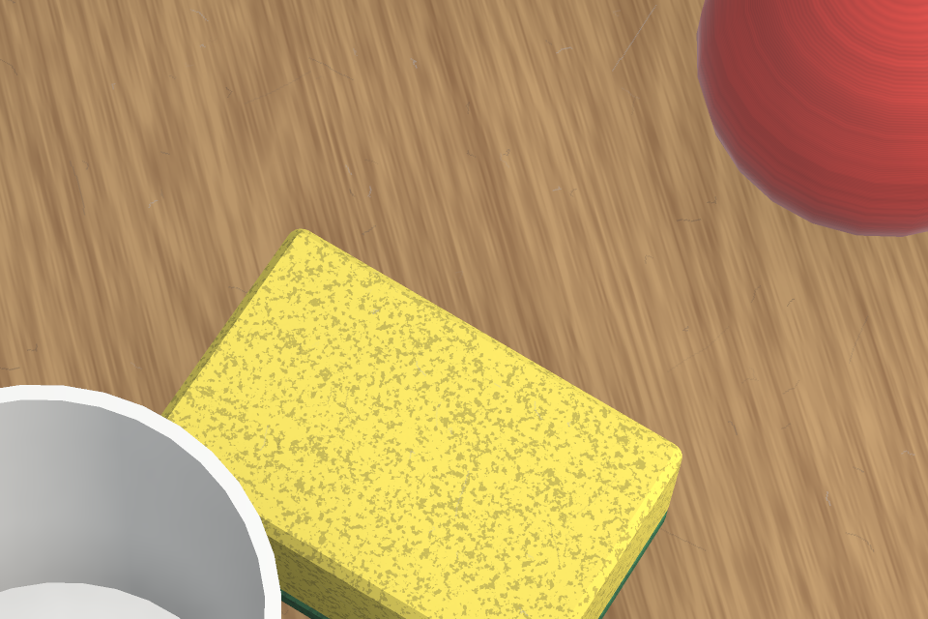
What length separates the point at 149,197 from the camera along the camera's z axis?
0.84 m

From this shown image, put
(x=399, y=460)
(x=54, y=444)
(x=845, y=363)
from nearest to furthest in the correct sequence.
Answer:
1. (x=54, y=444)
2. (x=399, y=460)
3. (x=845, y=363)

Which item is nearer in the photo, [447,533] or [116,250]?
[447,533]

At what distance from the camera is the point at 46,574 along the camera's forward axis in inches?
31.38

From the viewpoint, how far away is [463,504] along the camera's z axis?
0.78m

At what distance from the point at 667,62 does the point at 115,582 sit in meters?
0.18

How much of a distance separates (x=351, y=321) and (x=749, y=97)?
0.314ft

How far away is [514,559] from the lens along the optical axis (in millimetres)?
776

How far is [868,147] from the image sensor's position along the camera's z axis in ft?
2.61

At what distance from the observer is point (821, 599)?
81.5 centimetres

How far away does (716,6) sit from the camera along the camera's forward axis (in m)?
0.81

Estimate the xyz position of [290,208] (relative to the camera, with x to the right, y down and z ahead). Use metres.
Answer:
(-0.038, -0.022, 0.846)

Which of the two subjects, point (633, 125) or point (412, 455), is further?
point (633, 125)

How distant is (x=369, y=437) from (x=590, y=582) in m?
0.05

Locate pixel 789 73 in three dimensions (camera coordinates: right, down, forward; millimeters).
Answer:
(67, -49, 796)

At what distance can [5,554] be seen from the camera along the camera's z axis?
78.2cm

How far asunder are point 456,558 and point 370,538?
18 mm
